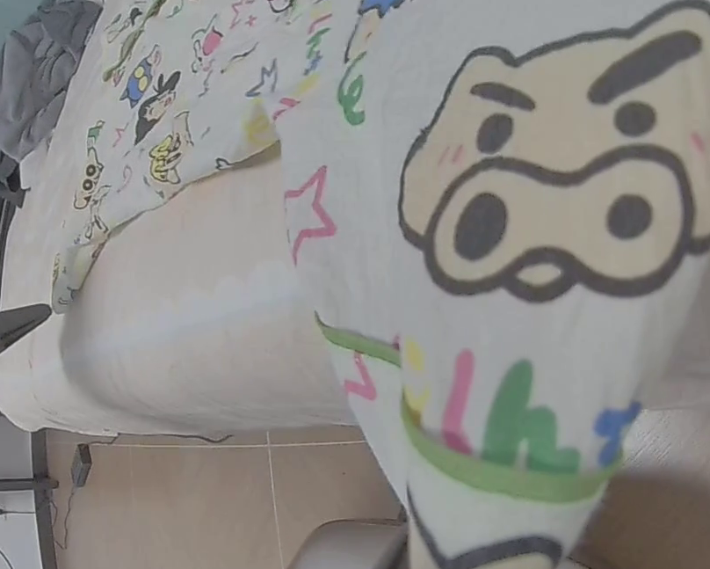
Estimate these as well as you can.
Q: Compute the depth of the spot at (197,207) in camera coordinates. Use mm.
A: About 232 mm.
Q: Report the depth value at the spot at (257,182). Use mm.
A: 194 mm or so.
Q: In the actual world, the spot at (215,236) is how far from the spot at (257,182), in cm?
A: Just about 3.7 cm.
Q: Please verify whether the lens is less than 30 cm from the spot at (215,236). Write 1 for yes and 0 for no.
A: 1
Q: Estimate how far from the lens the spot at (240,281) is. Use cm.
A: About 19.5 cm from the camera.
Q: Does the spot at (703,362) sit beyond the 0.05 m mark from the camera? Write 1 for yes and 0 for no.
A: 1
